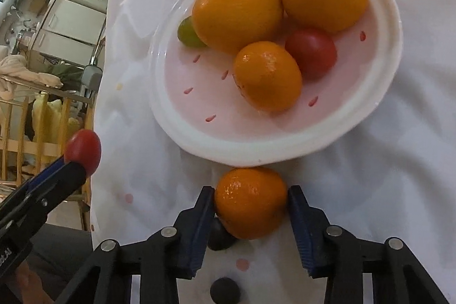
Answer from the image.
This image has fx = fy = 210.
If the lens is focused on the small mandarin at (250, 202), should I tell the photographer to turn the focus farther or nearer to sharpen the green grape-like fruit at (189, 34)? farther
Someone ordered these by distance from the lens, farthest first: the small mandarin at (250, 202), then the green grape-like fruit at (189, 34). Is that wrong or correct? wrong
